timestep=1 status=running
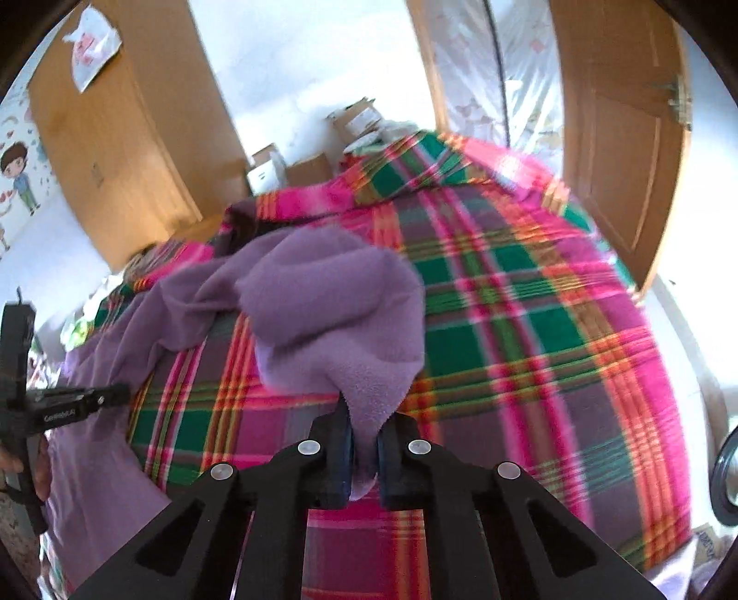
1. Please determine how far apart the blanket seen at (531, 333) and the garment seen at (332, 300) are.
13.2 cm
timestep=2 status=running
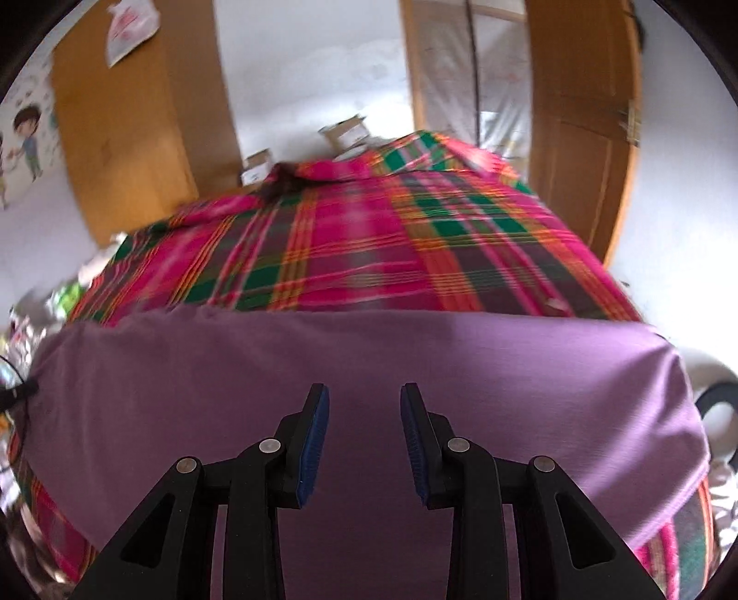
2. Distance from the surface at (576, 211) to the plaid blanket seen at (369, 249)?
Just about 137.6 cm.
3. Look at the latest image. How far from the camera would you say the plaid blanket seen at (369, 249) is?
Maybe 27.2 cm.
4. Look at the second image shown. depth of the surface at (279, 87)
106.1 cm from the camera.
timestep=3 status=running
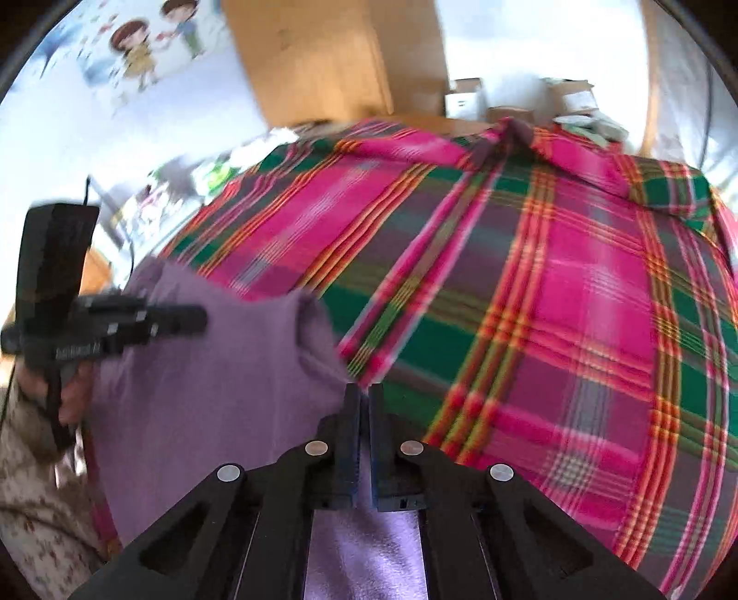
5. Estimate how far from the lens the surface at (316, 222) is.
26.7 cm, roughly.
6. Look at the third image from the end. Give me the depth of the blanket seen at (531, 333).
It's roughly 16.9 cm from the lens.
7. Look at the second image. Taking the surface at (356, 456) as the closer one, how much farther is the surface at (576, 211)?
It's 94.2 cm farther away.
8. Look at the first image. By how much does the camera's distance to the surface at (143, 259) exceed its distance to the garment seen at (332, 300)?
Estimated 71.0 cm.
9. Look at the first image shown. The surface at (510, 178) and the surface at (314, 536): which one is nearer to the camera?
The surface at (314, 536), I think.
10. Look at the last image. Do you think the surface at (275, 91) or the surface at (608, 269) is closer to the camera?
Going with the surface at (608, 269).
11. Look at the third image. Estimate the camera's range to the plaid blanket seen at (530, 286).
I'd estimate 16.9 cm.
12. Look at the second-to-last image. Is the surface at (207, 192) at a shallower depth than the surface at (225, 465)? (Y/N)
N
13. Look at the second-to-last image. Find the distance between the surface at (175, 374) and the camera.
It's 15.6 cm away.
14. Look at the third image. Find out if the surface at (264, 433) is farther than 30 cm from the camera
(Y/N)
N
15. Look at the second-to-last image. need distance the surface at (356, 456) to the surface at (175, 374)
It comes to 13.0 cm.
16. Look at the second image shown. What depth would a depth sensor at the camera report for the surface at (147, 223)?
95.9 cm.
